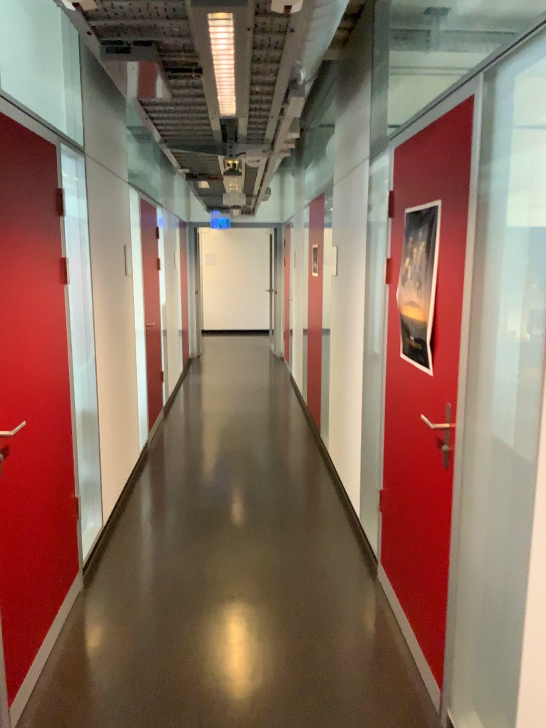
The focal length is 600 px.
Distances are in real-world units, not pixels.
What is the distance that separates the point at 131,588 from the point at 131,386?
1.67 metres

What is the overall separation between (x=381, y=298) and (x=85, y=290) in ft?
4.92

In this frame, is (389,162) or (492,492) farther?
(389,162)

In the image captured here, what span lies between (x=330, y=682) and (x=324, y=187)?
3.64m

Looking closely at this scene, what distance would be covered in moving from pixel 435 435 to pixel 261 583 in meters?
1.38

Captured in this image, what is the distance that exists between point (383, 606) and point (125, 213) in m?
2.90

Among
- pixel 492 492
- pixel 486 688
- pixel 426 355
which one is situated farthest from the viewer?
pixel 426 355

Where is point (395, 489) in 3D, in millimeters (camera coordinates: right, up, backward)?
(551, -594, -2672)

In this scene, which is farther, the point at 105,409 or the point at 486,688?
the point at 105,409

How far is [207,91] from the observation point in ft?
8.00

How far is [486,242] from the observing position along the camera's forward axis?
1861 mm

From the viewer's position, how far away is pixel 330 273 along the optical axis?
4.53m

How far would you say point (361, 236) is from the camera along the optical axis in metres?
3.41

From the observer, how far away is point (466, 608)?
6.29ft

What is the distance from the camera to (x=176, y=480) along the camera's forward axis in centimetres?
436

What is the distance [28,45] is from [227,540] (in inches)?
106

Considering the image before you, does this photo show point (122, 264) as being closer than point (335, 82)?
Yes

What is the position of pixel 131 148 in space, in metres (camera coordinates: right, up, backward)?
(-0.99, 1.46, -4.20)

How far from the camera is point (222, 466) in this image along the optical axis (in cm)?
468

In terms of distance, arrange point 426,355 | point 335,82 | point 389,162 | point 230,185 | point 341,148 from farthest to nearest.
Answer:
point 230,185 > point 335,82 > point 341,148 > point 389,162 > point 426,355

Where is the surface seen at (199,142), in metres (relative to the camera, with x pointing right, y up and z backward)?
(-0.45, 1.31, -3.66)

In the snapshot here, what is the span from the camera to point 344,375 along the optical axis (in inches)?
154

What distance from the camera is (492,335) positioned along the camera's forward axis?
6.07 ft
